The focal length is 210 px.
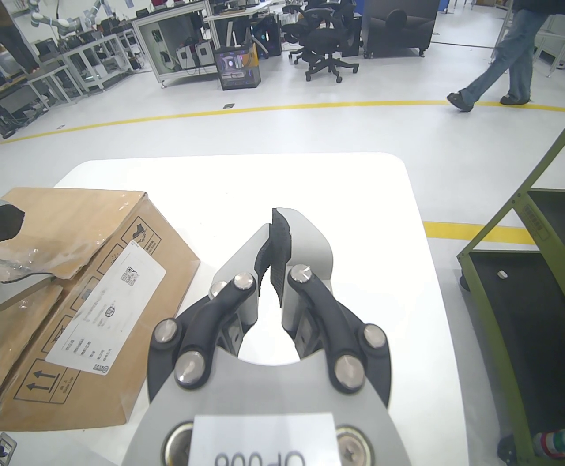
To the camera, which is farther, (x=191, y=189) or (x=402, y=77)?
(x=402, y=77)

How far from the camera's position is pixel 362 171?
1.474 ft

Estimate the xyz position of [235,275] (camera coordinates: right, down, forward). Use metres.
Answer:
(-0.016, 0.021, 0.092)

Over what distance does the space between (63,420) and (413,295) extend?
41.2 cm

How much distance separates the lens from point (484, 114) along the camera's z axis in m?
1.621

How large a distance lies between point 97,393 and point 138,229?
0.177 meters

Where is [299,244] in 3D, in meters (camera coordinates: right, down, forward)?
(0.012, 0.009, 0.097)

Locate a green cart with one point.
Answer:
[521,282]

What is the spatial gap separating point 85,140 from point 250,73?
6.859 feet

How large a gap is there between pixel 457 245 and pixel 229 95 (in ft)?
8.726

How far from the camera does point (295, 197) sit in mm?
432

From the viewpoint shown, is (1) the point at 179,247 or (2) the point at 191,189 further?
(2) the point at 191,189

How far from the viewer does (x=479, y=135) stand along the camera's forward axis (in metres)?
1.459

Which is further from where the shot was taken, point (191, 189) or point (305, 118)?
point (305, 118)

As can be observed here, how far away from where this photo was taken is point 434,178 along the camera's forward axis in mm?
1257

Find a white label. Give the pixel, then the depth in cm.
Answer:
(106,305), 21.5 cm

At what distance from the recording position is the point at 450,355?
0.773ft

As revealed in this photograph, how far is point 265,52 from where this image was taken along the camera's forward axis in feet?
10.230

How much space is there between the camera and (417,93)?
1.947 meters

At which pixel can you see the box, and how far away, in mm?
[88,282], 198 mm
